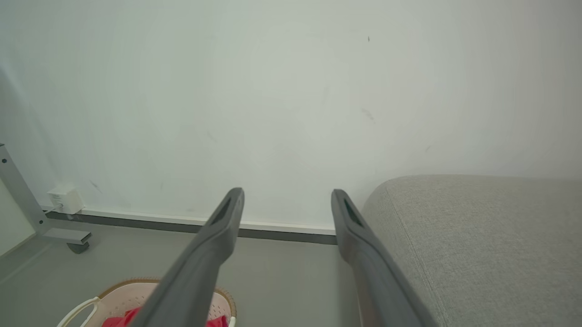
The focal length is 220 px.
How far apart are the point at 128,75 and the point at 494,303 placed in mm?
835

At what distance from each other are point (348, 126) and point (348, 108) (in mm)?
45

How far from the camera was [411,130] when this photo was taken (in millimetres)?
550

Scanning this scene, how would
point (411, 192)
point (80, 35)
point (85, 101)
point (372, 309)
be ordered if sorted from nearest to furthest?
point (372, 309), point (411, 192), point (80, 35), point (85, 101)

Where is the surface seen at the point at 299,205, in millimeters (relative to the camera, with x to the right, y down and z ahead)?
(27, 80, 704)

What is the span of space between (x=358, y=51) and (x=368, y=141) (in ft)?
0.699

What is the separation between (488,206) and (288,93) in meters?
0.455

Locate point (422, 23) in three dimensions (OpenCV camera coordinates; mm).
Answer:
(272, -325, 444)

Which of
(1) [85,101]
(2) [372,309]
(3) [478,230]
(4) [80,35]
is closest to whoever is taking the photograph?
(2) [372,309]

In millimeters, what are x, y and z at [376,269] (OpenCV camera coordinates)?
(26, 27, 66)

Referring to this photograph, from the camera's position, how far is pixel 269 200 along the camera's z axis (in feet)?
2.327

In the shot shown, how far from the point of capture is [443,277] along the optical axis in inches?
10.18

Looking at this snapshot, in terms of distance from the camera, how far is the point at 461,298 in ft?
0.760

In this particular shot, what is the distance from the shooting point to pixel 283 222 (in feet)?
2.448

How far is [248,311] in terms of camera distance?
1.838 ft

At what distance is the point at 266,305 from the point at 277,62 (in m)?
0.608

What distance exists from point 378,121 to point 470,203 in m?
0.285

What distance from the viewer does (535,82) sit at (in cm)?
45.9

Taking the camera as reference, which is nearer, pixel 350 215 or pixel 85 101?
pixel 350 215

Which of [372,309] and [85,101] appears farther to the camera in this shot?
[85,101]

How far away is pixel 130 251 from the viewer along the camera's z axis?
739mm

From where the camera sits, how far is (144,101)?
0.600 metres

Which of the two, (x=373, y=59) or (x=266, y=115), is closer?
(x=373, y=59)
